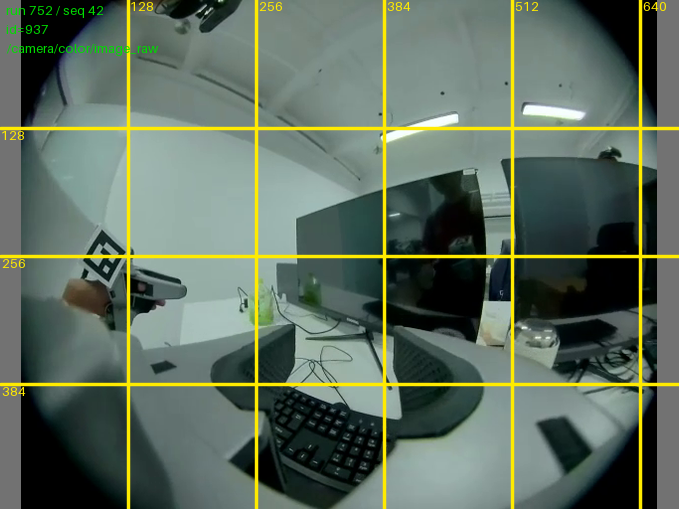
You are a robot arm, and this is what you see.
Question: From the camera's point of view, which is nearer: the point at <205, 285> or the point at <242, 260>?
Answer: point at <205, 285>

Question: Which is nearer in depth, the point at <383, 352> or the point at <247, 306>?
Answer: point at <383, 352>

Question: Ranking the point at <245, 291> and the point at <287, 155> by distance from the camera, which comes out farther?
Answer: point at <287, 155>

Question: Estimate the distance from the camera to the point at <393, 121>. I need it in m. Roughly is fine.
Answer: 2.1

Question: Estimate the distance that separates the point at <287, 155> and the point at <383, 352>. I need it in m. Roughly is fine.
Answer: 2.8

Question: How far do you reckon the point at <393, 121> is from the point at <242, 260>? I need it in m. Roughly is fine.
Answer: 3.2

